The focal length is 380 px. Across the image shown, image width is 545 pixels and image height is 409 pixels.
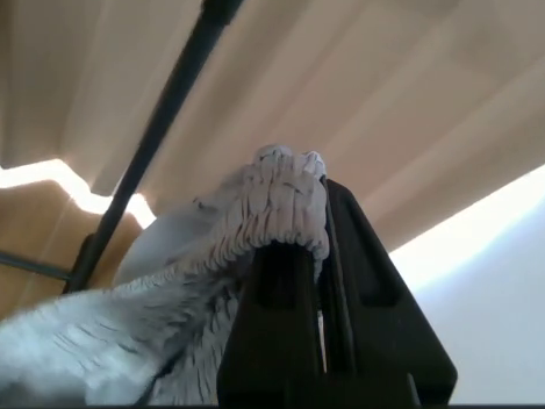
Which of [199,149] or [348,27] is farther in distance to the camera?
[199,149]

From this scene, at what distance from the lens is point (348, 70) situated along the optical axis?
71.0 cm

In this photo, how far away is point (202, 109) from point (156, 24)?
7.45 inches

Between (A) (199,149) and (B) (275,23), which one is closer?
(B) (275,23)

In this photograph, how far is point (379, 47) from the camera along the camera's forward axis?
0.671 meters

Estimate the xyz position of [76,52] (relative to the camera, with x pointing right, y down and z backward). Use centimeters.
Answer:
(-34.8, -27.0, -67.9)

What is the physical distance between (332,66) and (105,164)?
1.864ft

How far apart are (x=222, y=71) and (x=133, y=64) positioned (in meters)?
0.166

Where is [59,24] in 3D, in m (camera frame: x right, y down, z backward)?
(-0.354, -0.300, -0.637)

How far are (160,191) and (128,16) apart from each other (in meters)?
0.450

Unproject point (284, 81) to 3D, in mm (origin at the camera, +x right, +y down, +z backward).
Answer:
(24, -237, -732)

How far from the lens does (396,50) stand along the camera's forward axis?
0.675 meters

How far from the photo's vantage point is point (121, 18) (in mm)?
627

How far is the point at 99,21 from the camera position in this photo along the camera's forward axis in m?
0.631

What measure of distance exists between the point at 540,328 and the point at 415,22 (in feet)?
1.880

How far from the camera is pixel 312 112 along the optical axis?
795mm

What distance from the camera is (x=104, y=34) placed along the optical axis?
2.130 feet

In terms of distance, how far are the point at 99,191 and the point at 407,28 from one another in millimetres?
760

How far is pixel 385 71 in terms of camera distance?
0.712 meters

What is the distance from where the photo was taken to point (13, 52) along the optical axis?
0.685 metres
